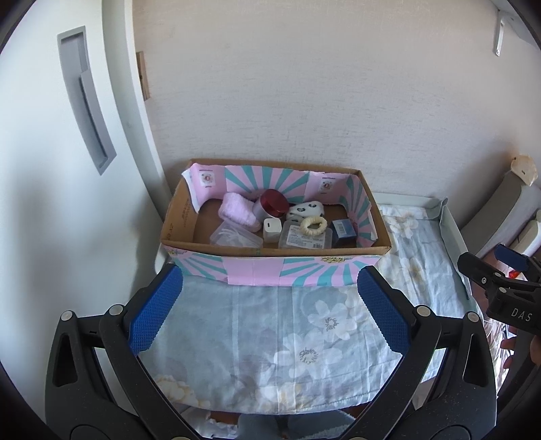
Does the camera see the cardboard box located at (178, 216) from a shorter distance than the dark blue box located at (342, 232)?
Yep.
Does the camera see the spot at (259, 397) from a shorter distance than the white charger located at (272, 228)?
Yep.
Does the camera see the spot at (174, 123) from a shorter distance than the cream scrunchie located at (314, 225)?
Yep.
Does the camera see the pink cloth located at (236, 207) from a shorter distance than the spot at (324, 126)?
Nope.
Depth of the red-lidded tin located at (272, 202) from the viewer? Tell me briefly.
From the viewpoint of this photo, the red-lidded tin located at (272, 202) is 0.369 m away.
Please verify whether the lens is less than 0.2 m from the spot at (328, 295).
Nope.
